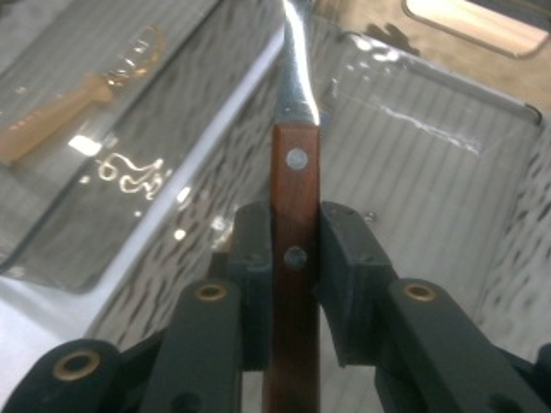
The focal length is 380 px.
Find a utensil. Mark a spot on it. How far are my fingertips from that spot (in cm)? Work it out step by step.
Where the fingertips would meet: pixel (290, 228), depth: about 11.2 cm
Utensil: pixel (293, 184), depth: about 8.6 cm
Forward = object depth - fingertip depth = 8.6 - 11.2 = -2.6 cm
Right of the fingertips: about -0.1 cm
Down from the fingertips: about -1.2 cm
Distance = sqrt(forward^2 + right^2 + down^2) = sqrt((-2.6)^2 + (-0.1)^2 + (-1.2)^2) = 2.9 cm
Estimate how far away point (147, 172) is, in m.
0.203
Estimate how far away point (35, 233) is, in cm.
14.5
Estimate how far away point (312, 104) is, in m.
0.089
